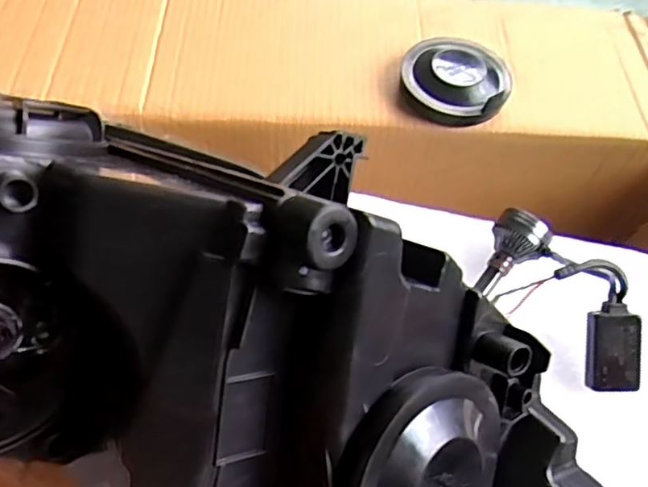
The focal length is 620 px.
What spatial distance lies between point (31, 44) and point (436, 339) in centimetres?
39.2

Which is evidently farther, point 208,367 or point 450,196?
point 450,196

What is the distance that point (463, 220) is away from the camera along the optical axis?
0.408 metres

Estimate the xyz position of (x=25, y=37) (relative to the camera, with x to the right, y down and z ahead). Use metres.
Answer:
(-0.227, -0.157, 0.475)

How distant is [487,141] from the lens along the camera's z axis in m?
0.458

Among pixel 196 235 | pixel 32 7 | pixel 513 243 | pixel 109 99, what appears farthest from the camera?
pixel 32 7

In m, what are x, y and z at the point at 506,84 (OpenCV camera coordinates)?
(0.134, -0.117, 0.457)

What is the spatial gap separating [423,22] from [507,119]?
115 mm

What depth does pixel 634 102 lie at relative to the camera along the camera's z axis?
460mm

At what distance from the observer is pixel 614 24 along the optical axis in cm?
51.5

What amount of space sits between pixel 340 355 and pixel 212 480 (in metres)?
0.066

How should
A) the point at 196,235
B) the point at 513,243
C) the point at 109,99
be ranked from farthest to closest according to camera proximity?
the point at 109,99 > the point at 513,243 > the point at 196,235

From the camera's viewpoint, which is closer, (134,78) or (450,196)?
(134,78)

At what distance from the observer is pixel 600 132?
0.454 metres

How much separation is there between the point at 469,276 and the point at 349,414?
0.199 meters

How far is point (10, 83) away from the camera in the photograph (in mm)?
448

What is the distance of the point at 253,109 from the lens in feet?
1.473

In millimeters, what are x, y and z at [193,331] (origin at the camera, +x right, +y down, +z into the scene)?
(-45, 31, 216)

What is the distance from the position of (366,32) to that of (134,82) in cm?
18.4

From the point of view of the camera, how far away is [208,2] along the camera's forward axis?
507 millimetres

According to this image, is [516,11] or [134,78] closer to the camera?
[134,78]

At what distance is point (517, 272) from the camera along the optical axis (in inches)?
15.23

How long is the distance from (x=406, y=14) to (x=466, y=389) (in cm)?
36.2
